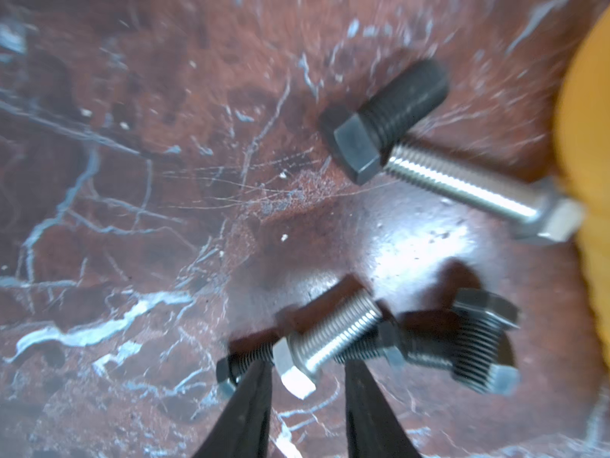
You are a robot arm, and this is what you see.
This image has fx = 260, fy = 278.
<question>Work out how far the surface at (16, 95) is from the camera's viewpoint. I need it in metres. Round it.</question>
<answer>0.10 m</answer>
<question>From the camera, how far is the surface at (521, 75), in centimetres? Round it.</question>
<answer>9 cm</answer>
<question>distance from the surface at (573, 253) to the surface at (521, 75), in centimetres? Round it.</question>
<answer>7 cm</answer>
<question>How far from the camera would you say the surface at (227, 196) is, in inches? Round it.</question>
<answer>4 in</answer>
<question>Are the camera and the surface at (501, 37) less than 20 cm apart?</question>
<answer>yes</answer>
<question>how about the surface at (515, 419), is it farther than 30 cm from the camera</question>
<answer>no</answer>
